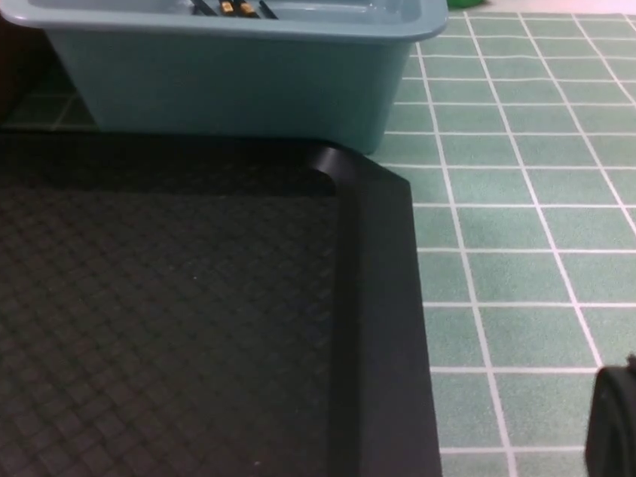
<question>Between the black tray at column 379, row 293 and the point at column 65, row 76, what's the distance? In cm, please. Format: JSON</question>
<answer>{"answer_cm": 33.9}</answer>
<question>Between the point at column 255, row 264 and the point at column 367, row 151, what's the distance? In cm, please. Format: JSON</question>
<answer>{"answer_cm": 12.1}</answer>
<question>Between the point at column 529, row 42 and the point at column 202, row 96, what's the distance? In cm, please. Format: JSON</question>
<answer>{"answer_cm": 30.7}</answer>
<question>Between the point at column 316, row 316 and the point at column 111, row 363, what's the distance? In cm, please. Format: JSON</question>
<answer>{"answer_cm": 8.7}</answer>
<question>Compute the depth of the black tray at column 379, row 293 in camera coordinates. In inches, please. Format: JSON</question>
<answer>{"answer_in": 10.8}</answer>
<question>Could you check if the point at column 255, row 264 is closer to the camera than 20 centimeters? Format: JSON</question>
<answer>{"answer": false}</answer>
